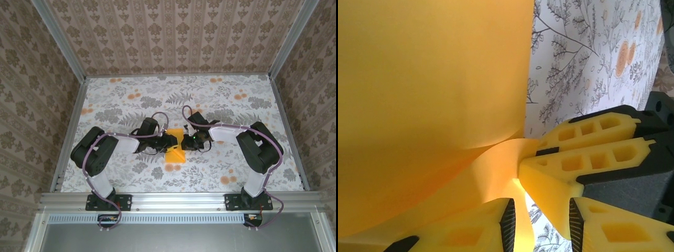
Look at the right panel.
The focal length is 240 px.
Q: Robot, how far up or down in your own frame do you need to shift to line up with the paper @ column 430, row 64 (centimeters)?
A: Up 5.5 cm.
Q: What lateral offset do the fingertips have to make up to be aligned with the paper @ column 430, row 64 (centimeters)?
A: Left 3.5 cm.
Q: How far into the scene is the paper @ column 430, row 64, counting from the camera (centimeters)?
A: Roughly 7.3 cm.
